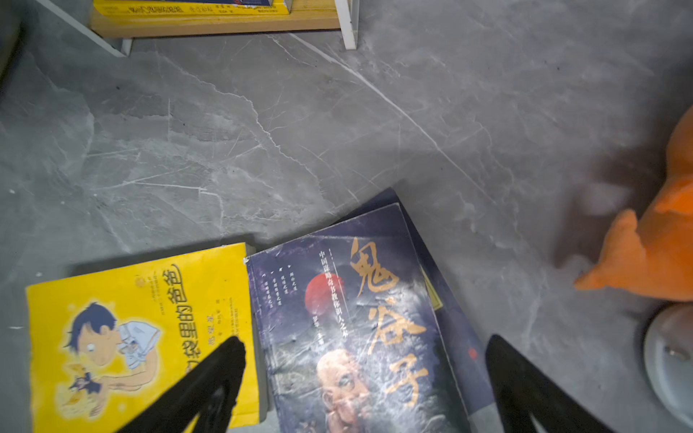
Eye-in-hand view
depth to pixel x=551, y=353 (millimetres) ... 205
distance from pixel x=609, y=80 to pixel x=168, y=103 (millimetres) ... 472
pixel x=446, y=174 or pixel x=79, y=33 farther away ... pixel x=79, y=33
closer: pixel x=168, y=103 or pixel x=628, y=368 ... pixel x=628, y=368
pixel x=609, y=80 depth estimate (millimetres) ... 240
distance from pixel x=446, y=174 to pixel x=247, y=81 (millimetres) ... 241
